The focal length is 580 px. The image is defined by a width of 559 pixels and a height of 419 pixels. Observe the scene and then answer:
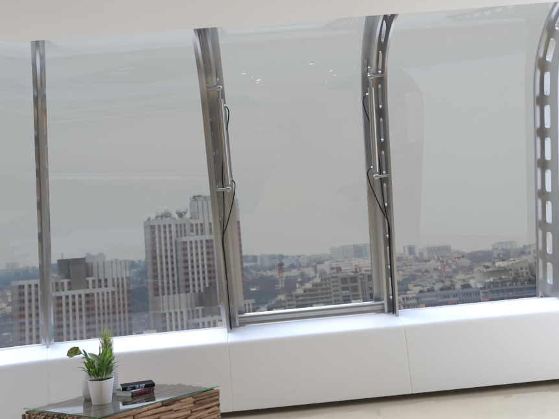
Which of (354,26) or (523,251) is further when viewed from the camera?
(523,251)

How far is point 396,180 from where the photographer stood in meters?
5.40

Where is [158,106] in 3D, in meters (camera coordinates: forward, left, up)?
(5.18, 1.09, 0.92)

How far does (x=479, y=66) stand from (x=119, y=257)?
3.75 metres

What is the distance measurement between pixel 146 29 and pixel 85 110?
1469 mm

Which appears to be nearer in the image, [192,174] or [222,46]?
[222,46]

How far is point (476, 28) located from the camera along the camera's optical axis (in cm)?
500

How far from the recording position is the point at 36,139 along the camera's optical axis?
5138mm

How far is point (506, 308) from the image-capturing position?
5233 millimetres

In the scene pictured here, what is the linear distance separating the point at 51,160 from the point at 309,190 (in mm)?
2364

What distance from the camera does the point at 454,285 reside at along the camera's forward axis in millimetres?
5580

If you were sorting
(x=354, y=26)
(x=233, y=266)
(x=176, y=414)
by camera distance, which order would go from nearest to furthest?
(x=176, y=414) < (x=354, y=26) < (x=233, y=266)

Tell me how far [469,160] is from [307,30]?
6.43ft

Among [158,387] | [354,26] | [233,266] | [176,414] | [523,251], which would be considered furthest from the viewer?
[523,251]

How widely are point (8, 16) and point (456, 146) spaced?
3.85 metres

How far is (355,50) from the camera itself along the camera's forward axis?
5.06m

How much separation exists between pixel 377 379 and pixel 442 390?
0.57 metres

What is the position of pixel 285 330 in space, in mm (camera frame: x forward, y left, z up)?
(5150, -55, -1076)

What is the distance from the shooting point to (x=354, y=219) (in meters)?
5.43

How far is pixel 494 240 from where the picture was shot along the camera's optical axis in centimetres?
554

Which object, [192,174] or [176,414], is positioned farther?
[192,174]

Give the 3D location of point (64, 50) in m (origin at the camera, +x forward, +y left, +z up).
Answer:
(4.79, 1.79, 1.33)

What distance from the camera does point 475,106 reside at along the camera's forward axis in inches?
210
